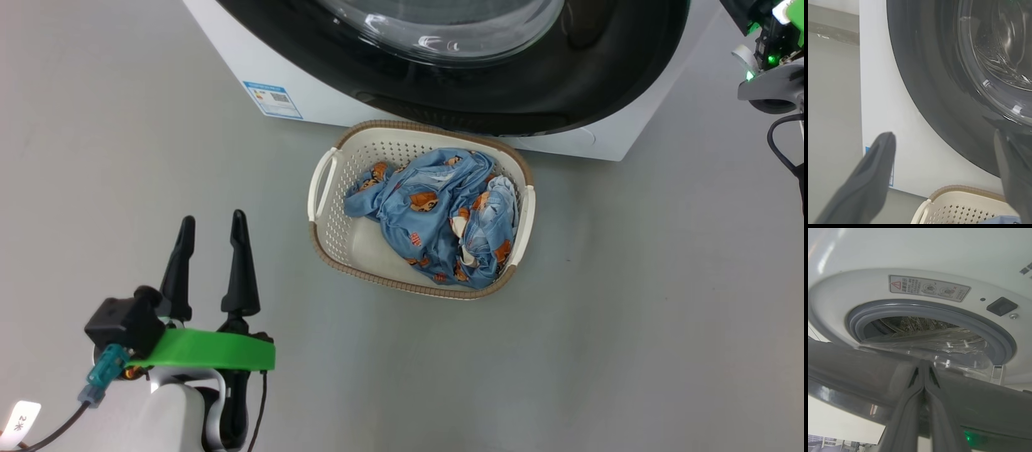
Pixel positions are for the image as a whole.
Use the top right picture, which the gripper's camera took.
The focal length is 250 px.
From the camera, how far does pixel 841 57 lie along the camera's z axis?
1086 mm

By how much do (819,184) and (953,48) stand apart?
0.449 m

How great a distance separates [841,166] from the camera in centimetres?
65.6

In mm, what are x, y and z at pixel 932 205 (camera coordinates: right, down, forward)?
(23, 165, 459)

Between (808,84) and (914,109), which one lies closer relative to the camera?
(914,109)

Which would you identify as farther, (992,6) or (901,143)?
(901,143)

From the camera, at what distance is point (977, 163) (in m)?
0.436

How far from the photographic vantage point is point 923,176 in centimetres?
54.5

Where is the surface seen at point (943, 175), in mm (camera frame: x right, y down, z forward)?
(48, 129, 525)

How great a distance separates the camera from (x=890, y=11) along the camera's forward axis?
0.325 m

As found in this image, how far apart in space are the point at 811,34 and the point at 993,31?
3.556 feet

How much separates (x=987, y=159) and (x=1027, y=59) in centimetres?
17.8

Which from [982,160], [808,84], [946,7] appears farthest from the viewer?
[808,84]

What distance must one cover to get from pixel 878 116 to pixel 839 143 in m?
0.284

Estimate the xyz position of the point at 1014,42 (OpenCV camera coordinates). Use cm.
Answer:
(14.2, -10.4, 36.4)

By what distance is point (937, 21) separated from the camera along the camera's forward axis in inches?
13.25

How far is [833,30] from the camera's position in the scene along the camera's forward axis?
114.2 centimetres

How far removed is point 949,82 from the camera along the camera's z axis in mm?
377

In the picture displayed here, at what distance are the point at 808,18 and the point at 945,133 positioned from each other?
1.018 metres

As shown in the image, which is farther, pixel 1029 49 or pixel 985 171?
pixel 985 171

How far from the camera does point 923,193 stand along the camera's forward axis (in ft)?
1.901

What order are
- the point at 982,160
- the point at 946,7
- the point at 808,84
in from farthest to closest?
1. the point at 808,84
2. the point at 982,160
3. the point at 946,7

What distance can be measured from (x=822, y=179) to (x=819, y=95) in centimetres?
33.9
